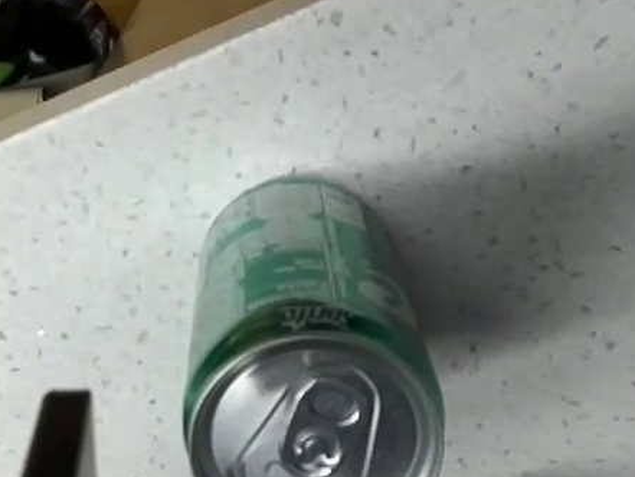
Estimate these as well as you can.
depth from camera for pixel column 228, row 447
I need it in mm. Approximately 225mm.
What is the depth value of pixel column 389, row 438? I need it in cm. Approximately 22.5cm.
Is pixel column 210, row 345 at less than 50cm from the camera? Yes.
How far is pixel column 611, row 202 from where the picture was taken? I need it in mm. Approximately 316mm.
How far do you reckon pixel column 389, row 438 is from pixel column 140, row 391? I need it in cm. Approximately 12.5cm.
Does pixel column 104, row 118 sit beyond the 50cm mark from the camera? No.
